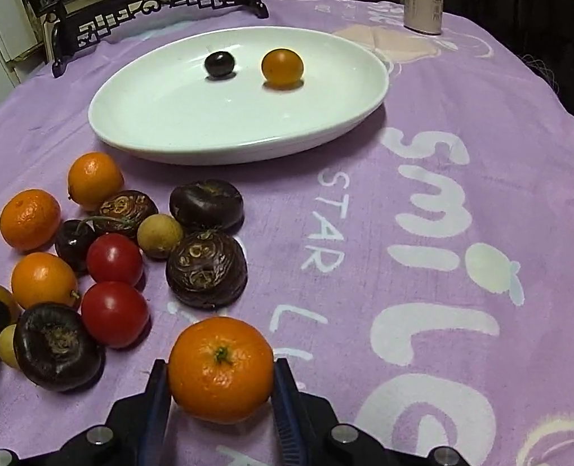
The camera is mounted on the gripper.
Looking at this photo, is pixel (325, 372) or the mandarin at (222, 375) farther from where the picture was taken?
=> pixel (325, 372)
Looking at this photo, is pixel (194, 241) or the white plate at (171, 122) farther from where the picture was taken?
=> white plate at (171, 122)
Looking at this photo, is pixel (36, 175) or the purple-covered counter at (425, 308) farther from where the picture was taken?
=> pixel (36, 175)
Looking at this photo, is pixel (470, 92) or pixel (317, 386) farther from where the picture was taken?
=> pixel (470, 92)
Looking at this photo, is pixel (374, 187) or pixel (196, 267) farther from where the picture was taken?
=> pixel (374, 187)
how far apart pixel (194, 241) and the purple-covered counter at (425, 308)
Use cm.
=> 11.7
In the actual world, the white plate at (171, 122) is how far from the mandarin at (222, 375) (cm)?
=> 23.2
